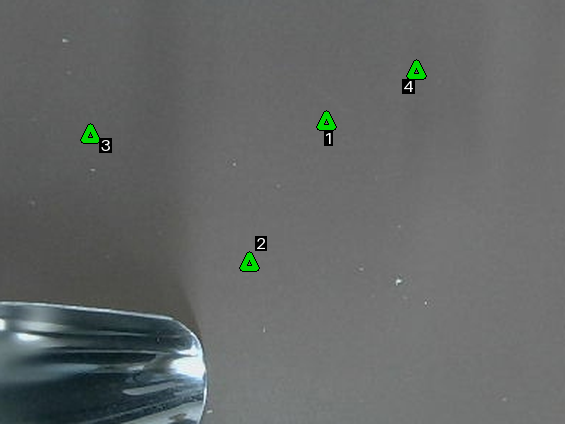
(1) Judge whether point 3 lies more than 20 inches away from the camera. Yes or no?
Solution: No
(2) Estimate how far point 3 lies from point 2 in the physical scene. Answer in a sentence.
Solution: The distance from point 2 to point 3 is 4.0 inches.
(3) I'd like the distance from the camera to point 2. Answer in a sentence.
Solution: Point 2 sits 13.2 inches from the camera.
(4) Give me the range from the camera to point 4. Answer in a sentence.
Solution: In camera coordinates, point 4 has a depth of 13.2 inches.
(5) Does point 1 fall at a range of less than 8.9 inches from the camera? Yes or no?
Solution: No
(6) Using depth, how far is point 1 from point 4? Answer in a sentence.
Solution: The distance separating point 1 and point 4 is roughly 2.0 inches.
